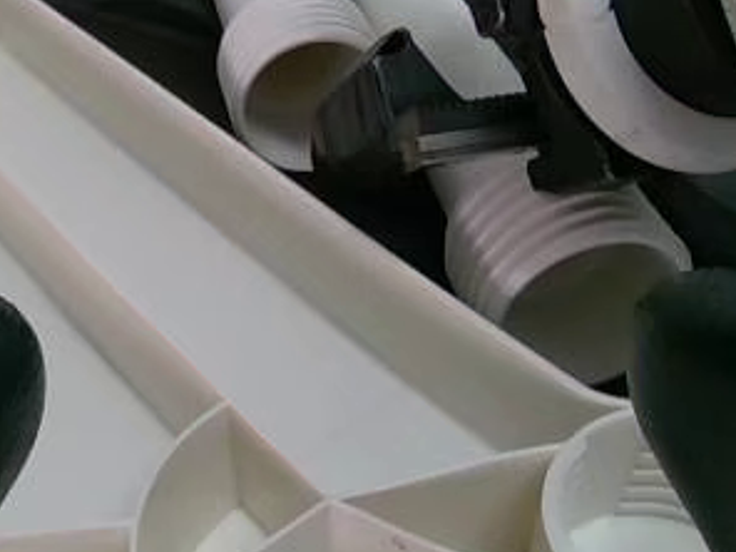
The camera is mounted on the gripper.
### Compute the depth of the point at (660, 324) in camera coordinates. Use cm.
9.8cm

### How far does the point at (535, 513) lie from the point of view of this shot, in cm?
17.8cm

### The point at (660, 324) and the point at (202, 150): distance, in cm?
17.0cm

### Work out how far the point at (307, 207) is from the camera's viewpoint. Use cm.
22.7cm

### Quick one: depth of the point at (140, 433), in cm?
20.3cm

### distance from camera to the point at (309, 212), in cm?
22.6cm

